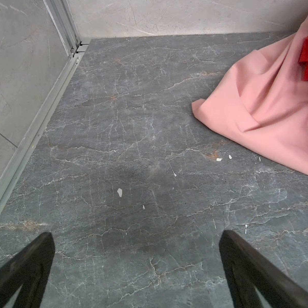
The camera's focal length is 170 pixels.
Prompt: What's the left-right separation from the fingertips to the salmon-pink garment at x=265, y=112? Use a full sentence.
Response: The arm's lateral step to align the jaws with the salmon-pink garment at x=265, y=112 is 165 millimeters to the right.

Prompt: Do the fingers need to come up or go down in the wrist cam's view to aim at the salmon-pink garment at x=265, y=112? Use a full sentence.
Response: From the wrist cam's viewpoint, getting the tool on the salmon-pink garment at x=265, y=112 means going up.

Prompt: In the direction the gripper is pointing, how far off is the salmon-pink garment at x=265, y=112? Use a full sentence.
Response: The along-axis distance from the fingertips to the salmon-pink garment at x=265, y=112 works out to 151 millimeters.

